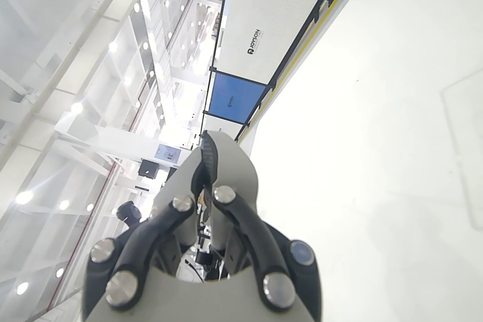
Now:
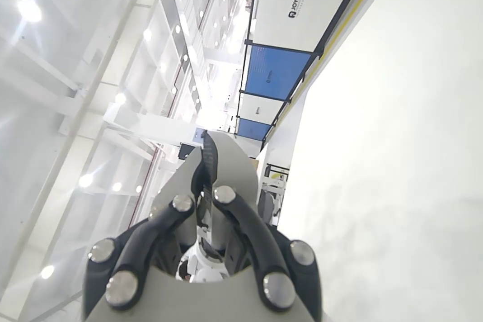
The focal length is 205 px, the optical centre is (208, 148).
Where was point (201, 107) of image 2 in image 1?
[165, 123]
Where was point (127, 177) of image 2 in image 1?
[77, 193]
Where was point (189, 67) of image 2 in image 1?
[154, 83]
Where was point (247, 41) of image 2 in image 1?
[211, 68]
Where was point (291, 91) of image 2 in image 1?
[249, 116]
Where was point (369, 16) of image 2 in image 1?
[300, 76]
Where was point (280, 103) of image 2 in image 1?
[240, 126]
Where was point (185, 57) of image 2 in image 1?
[152, 73]
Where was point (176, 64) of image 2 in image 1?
[142, 79]
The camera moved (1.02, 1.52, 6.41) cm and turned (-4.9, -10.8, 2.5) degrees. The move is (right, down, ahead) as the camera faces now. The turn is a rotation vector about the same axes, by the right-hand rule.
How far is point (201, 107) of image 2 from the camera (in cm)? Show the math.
Match in image 1: (165, 123)
Lens distortion: small
Corrected for the turn = (165, 123) rotated by (4.9, 10.8, -2.5) degrees = (203, 107)
Parallax in x = 203 - 201 = 2 px, too small to triangulate
Estimated depth ≈ 919.0 cm
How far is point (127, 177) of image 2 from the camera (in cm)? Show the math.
Match in image 1: (77, 193)
Lens distortion: small
Corrected for the turn = (77, 193) rotated by (4.9, 10.8, -2.5) degrees = (129, 176)
Parallax in x = 129 - 127 = 2 px, too small to triangulate
Estimated depth ≈ 779.6 cm
